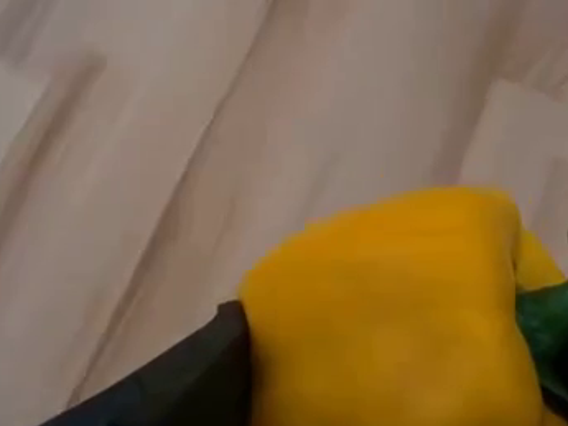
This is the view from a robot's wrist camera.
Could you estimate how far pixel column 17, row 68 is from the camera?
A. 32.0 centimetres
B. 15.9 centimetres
A.
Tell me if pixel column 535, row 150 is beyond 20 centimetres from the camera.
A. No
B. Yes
B.
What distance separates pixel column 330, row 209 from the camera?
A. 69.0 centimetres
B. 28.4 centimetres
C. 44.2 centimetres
B.
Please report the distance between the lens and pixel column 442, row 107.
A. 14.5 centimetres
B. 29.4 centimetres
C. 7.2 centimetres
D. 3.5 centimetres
B.
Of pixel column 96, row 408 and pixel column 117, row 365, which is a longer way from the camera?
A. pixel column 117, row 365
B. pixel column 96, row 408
A.
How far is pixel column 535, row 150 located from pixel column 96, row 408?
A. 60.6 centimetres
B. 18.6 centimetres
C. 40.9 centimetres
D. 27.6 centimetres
D.
